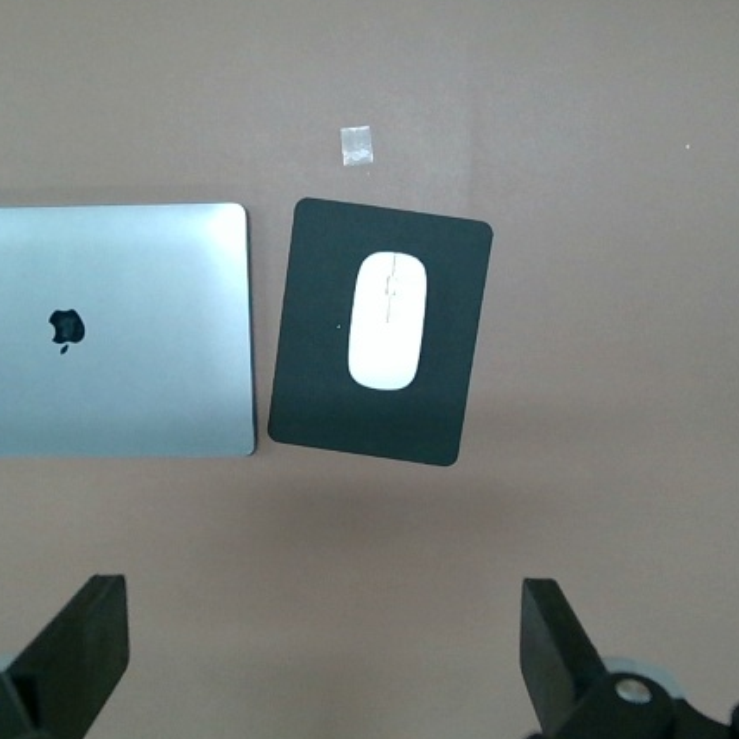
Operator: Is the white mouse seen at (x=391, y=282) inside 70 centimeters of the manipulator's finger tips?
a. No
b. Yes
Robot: b.
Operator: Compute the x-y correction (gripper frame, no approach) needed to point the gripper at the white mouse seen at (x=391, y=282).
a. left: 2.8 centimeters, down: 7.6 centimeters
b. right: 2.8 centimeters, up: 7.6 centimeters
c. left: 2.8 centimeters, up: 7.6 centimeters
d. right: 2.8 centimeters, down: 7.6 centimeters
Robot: b.
